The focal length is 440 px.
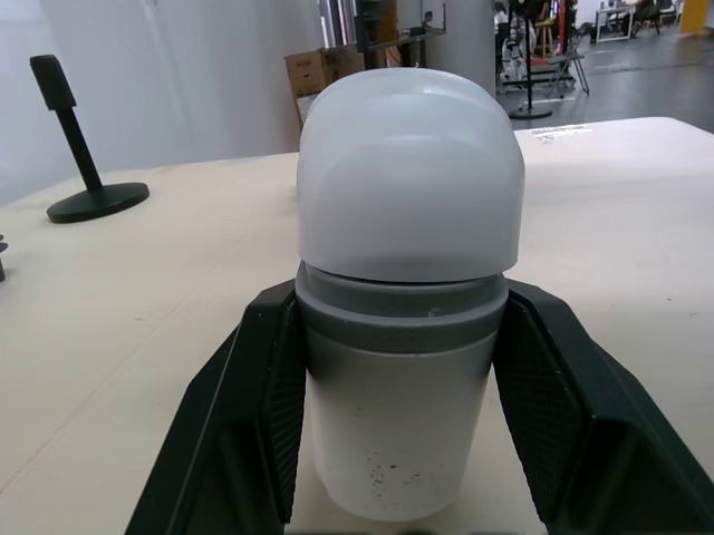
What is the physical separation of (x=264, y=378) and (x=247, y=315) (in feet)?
0.054

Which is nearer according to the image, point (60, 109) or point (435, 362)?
point (435, 362)

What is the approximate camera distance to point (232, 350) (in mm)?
70

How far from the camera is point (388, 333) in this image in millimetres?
72

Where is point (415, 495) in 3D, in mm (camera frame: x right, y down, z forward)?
(13, 53, 100)

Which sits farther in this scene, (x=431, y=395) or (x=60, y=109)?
(x=60, y=109)

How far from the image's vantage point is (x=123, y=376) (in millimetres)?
199

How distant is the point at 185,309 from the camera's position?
0.813 ft

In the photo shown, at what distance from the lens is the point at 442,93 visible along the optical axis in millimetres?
75

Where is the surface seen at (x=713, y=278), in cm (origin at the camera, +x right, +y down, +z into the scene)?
(17.0, 0.6, 20.6)

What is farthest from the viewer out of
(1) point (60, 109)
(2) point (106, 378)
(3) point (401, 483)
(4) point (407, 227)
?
(1) point (60, 109)

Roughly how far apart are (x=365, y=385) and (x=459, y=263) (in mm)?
28

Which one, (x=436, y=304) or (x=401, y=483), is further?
(x=401, y=483)

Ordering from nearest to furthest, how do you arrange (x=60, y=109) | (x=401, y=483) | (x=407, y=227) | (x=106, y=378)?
(x=407, y=227) → (x=401, y=483) → (x=106, y=378) → (x=60, y=109)

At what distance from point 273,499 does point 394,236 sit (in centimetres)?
4.5

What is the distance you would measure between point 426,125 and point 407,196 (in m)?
0.013

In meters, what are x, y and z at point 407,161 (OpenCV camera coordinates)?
(0.008, -0.016, 0.068)

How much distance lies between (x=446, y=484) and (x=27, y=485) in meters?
0.145

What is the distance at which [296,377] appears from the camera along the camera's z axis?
0.081m

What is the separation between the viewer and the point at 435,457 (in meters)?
0.094

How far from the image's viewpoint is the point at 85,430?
0.558 ft

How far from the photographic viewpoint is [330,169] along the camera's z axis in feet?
0.232
